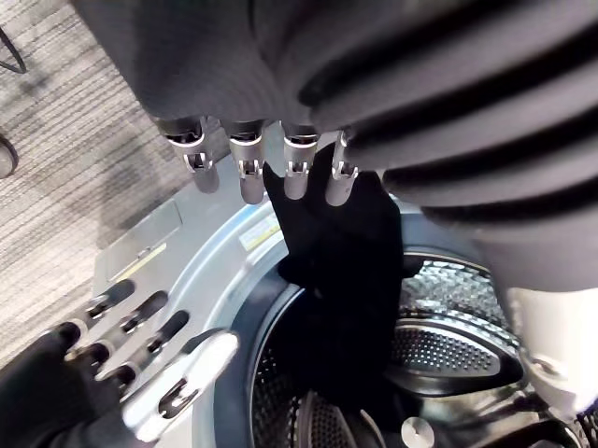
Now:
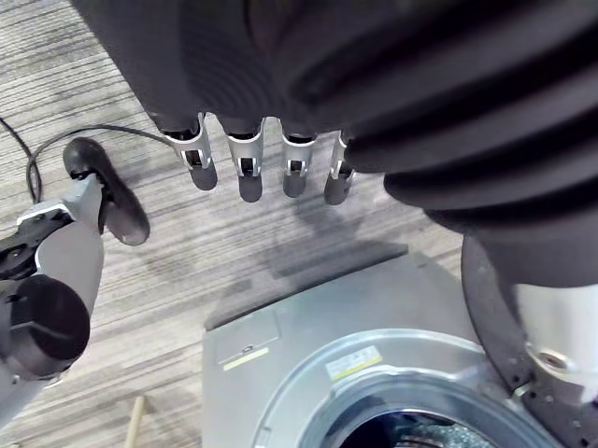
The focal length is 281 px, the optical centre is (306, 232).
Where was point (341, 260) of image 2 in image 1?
hidden
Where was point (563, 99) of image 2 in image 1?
on the gripper
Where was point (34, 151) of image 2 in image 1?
out of view
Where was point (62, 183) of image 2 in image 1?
out of view
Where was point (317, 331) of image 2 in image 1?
[225, 204]
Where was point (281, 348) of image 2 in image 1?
[181, 238]
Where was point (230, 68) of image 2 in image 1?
on the gripper
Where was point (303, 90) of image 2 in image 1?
on the gripper
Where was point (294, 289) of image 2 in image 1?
hidden
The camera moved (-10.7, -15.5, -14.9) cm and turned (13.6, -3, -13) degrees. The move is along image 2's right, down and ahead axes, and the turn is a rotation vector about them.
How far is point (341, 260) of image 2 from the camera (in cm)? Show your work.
Same point in image 1: hidden, so can't triangulate
Depth ≈ 72.1 cm
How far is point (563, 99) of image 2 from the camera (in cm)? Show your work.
Same point in image 1: it moves with the camera, so can't triangulate
Depth ≈ 4.8 cm
